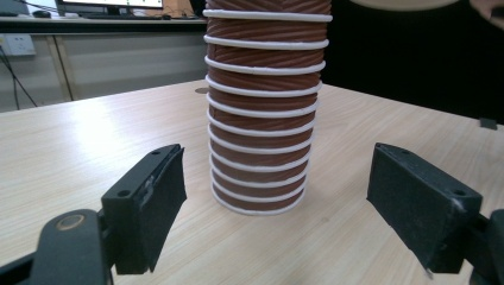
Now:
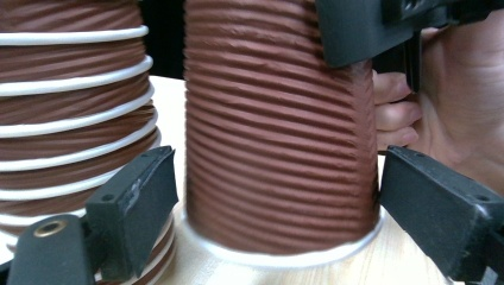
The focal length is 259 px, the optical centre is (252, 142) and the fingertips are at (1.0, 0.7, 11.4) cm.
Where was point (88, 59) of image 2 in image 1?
[294, 31]
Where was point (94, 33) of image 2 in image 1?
[302, 15]
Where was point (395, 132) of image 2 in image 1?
out of view
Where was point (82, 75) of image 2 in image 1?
[289, 42]
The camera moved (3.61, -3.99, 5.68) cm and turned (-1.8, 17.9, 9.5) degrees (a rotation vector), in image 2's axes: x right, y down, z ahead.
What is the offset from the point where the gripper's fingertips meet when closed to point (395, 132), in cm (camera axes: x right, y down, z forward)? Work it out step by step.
Match in image 1: out of view, so can't triangulate
Estimated depth ≈ 16.1 cm
Right of the camera = (x − centre x) × depth ÷ focal length = (395 − 252) × 16.1 ÷ 259 = 8.9 cm
Down from the camera = (y − centre y) × depth ÷ focal length = (132 − 142) × 16.1 ÷ 259 = -0.6 cm
Offset = (right, down, depth) − fingertips = (8.9, -0.6, 16.1) − (1.0, 0.7, 11.4) = (7.9, -1.3, 4.7) cm
Is that point where the fingertips would close? no
